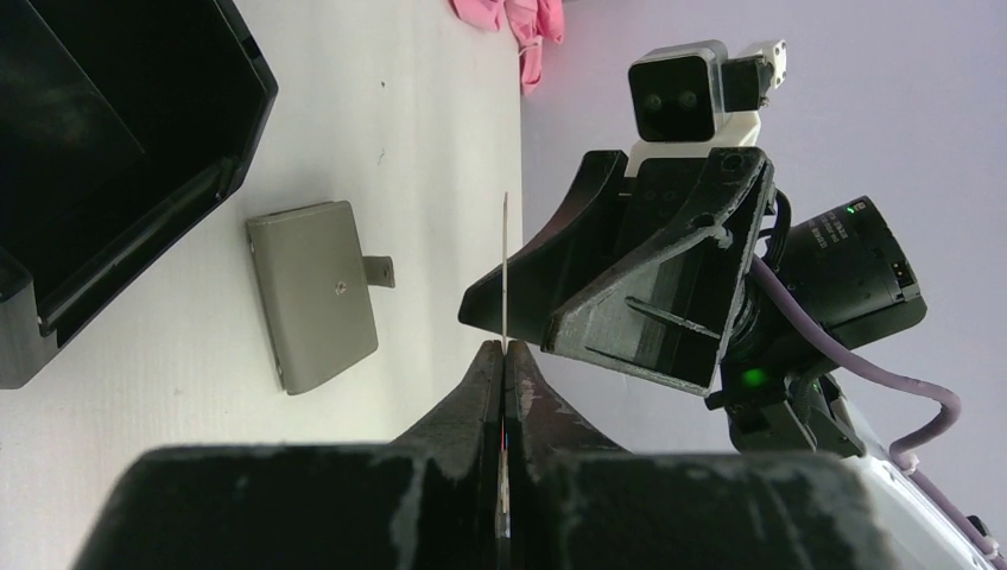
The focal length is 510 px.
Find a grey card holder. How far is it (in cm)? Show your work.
Position in the image: (316, 273)
Edge pixels: (311, 207), (345, 368)
Size in pixels = sqrt((345 - 311)**2 + (368 - 207)**2) = 165 px
Real size ~ 10.3 cm
Distance = focal length * real size / size in pixels = 510 * 10.3 / 165 = 31.8 cm
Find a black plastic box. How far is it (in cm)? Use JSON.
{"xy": [138, 83], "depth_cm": 20.1}
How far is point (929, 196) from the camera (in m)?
0.642
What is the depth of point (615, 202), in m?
0.238
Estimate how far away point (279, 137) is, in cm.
30.5
